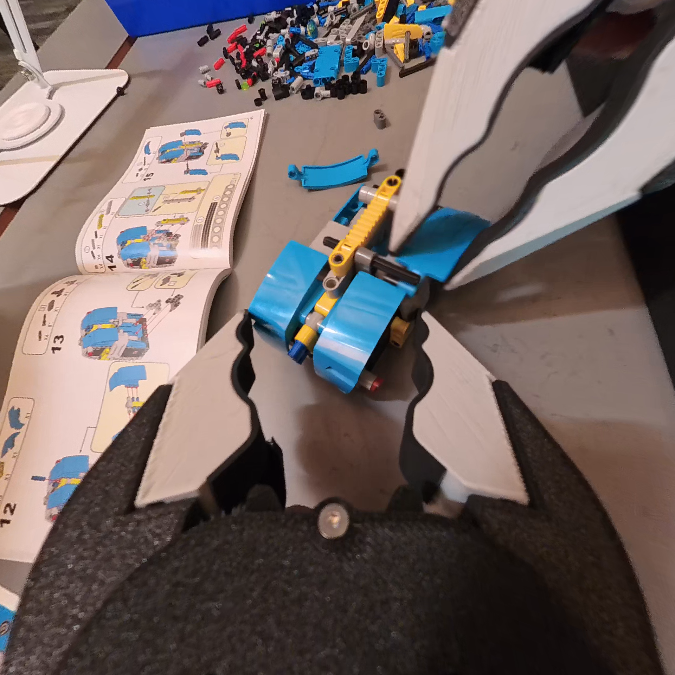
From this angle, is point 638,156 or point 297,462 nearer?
point 638,156

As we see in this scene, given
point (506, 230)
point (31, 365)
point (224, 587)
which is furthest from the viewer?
point (31, 365)

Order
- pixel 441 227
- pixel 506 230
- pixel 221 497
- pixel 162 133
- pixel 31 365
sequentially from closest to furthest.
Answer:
1. pixel 221 497
2. pixel 506 230
3. pixel 441 227
4. pixel 31 365
5. pixel 162 133

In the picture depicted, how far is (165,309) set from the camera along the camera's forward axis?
0.592ft

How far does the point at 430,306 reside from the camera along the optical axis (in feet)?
0.579

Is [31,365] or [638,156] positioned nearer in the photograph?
[638,156]

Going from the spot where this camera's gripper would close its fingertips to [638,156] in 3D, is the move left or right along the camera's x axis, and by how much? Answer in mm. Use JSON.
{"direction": "right", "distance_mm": 84}

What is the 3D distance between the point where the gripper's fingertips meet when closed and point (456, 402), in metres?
0.085

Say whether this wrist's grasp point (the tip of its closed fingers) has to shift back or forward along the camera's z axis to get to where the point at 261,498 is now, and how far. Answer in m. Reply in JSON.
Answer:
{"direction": "back", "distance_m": 0.095}

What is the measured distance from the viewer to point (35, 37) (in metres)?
2.141

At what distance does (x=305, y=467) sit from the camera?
0.151 meters

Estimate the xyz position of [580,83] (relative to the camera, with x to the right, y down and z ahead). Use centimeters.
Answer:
(19.3, -20.2, 22.5)

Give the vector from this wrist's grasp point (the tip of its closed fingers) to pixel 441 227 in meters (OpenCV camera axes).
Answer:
(0.049, -0.037, -0.019)

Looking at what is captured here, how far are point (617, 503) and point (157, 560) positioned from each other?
0.178 metres

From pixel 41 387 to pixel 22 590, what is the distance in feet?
0.353

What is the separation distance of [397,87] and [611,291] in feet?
0.832

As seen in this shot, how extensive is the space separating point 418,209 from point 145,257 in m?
0.208

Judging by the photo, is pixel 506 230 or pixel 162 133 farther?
pixel 162 133

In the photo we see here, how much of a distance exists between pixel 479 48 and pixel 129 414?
222 millimetres

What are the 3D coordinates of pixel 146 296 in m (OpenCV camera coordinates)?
(-0.126, -0.027, 0.186)

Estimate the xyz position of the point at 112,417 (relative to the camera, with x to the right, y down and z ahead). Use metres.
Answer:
(-0.133, 0.047, 0.167)

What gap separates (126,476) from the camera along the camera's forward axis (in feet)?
0.204

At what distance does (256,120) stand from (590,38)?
259mm

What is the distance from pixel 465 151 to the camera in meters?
0.093

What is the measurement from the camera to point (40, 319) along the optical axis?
0.189 metres

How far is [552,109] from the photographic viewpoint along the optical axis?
225 mm

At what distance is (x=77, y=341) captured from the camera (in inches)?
7.14
